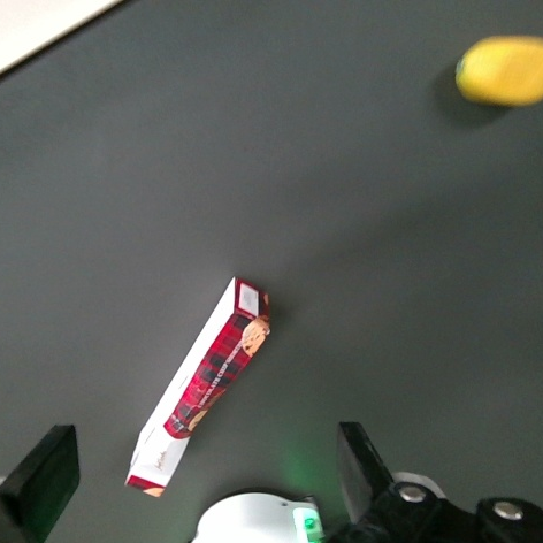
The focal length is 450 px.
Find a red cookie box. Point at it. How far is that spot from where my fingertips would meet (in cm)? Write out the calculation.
Where the fingertips would meet: at (203, 425), depth ≈ 16.3 cm
Red cookie box: at (206, 385), depth ≈ 42.0 cm
Forward = object depth - fingertip depth = 42.0 - 16.3 = 25.7 cm
Right of the fingertips ≈ -1.6 cm
Down from the fingertips ≈ 4.5 cm
Total distance = sqrt(forward^2 + right^2 + down^2) = sqrt(25.7^2 + (-1.6)^2 + 4.5^2) = 26.1 cm
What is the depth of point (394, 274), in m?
0.48
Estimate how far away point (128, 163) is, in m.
0.42
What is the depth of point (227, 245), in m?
0.46
